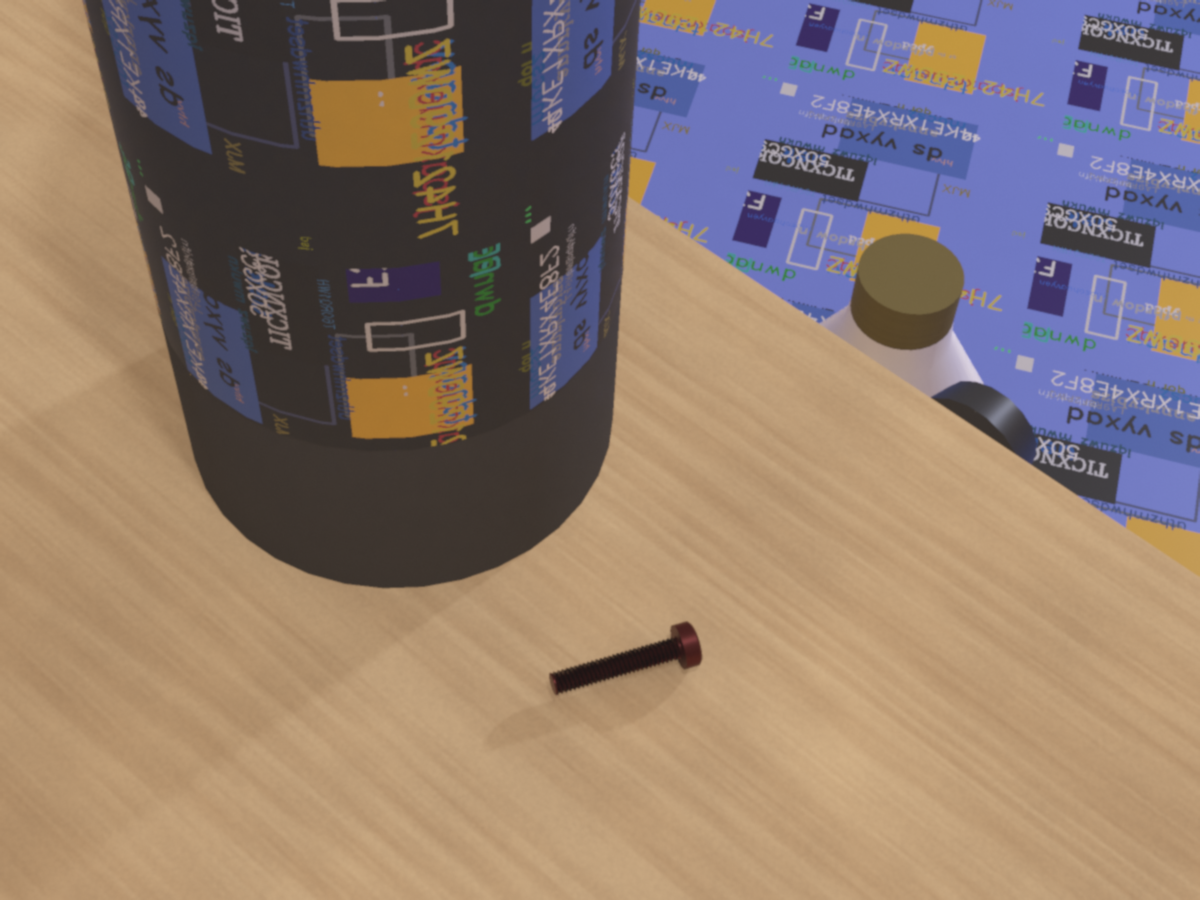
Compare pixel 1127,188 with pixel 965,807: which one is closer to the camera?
pixel 965,807
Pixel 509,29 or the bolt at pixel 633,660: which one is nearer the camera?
pixel 509,29
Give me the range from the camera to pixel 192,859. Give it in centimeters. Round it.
approx. 29 cm
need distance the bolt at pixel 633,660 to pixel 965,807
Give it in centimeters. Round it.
approx. 6 cm
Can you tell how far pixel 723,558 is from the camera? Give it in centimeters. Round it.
approx. 33 cm
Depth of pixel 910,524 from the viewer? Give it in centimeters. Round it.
approx. 33 cm
